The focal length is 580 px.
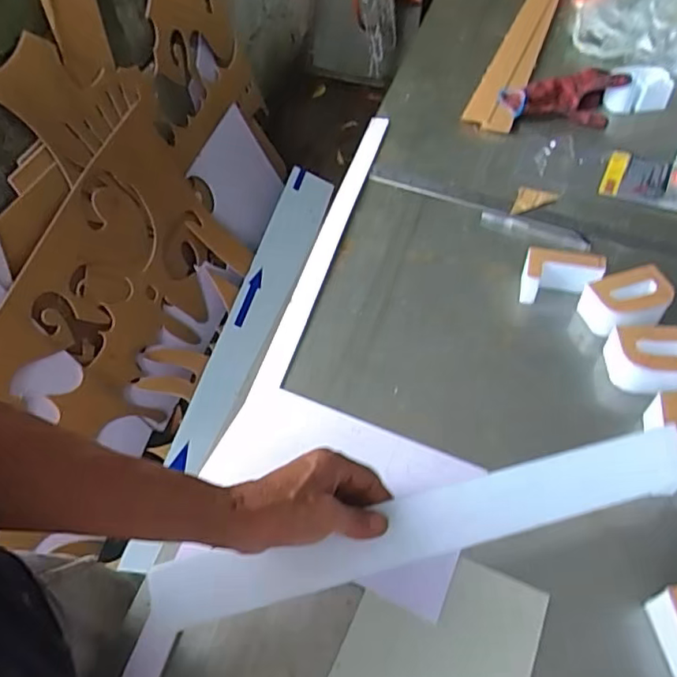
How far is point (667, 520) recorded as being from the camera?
52.8 centimetres

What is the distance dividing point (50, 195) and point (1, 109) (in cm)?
18.2

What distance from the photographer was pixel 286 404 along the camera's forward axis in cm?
59.3

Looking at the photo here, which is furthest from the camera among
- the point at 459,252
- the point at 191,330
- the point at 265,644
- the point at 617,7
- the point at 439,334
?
the point at 191,330

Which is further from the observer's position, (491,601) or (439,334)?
(439,334)

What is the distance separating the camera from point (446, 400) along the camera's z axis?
1.933 feet

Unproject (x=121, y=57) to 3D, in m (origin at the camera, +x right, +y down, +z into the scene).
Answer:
(-0.492, -0.635, 1.308)

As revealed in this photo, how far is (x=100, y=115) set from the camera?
1239 millimetres

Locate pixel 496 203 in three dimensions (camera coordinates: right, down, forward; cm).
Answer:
(21.1, -18.0, 76.9)

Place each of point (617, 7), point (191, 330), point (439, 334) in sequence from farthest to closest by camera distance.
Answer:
point (191, 330), point (617, 7), point (439, 334)

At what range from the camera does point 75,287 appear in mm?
1239

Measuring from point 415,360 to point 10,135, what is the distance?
2.997 feet

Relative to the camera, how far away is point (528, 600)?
1.536 ft

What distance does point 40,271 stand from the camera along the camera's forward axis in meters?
1.148

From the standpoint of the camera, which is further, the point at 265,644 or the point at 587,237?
the point at 587,237

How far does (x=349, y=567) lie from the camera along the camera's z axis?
0.454 meters

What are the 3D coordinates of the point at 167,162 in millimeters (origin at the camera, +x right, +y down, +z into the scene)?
(-451, -463, 1525)

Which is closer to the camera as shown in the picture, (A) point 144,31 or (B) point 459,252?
(B) point 459,252

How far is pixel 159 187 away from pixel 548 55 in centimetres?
94.8

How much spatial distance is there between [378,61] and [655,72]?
5.199ft

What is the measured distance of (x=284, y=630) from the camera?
46.8 cm

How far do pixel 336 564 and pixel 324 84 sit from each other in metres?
2.308

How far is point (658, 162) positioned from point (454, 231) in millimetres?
326
